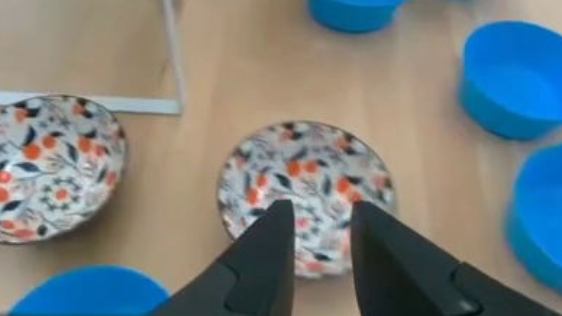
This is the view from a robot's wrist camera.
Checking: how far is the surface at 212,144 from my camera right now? 42.9 centimeters.
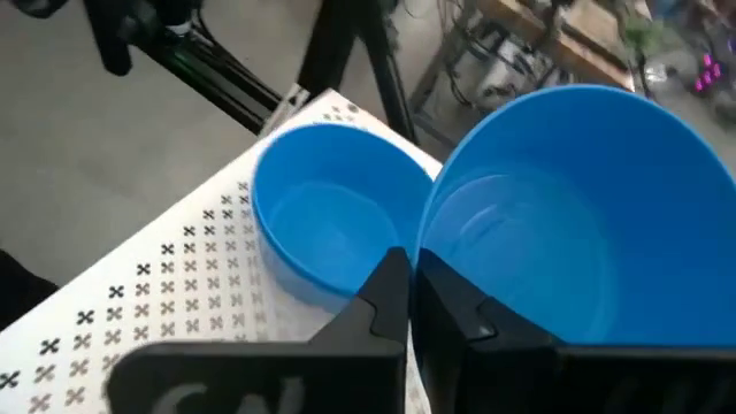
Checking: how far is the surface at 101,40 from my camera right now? 38.7 centimeters.
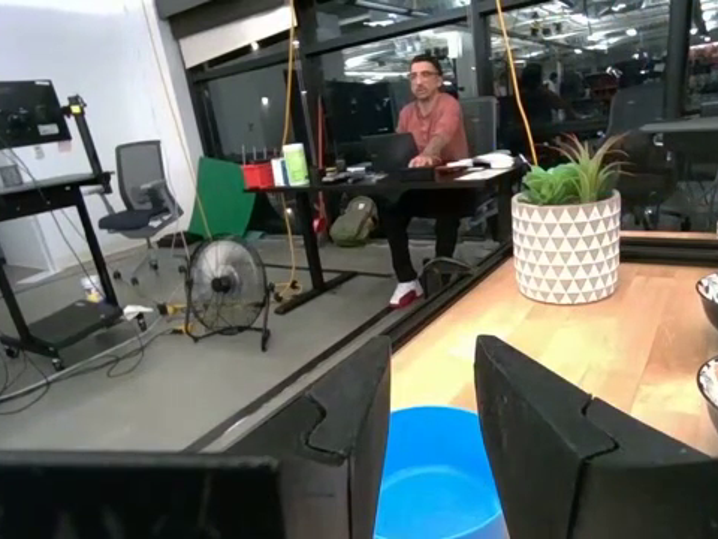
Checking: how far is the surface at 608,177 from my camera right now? 56.3 centimeters.
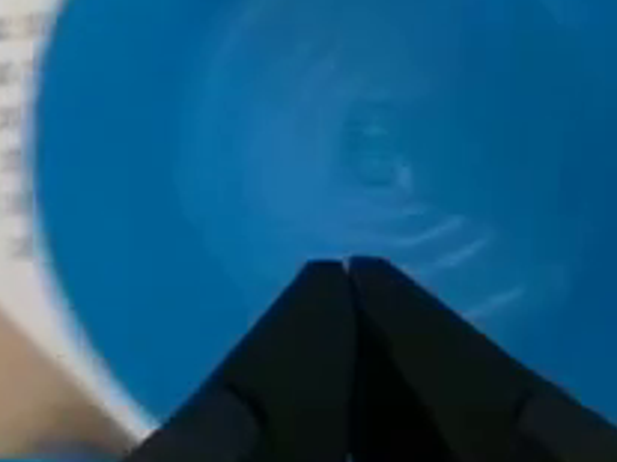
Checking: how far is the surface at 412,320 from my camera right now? 9.0 centimeters.
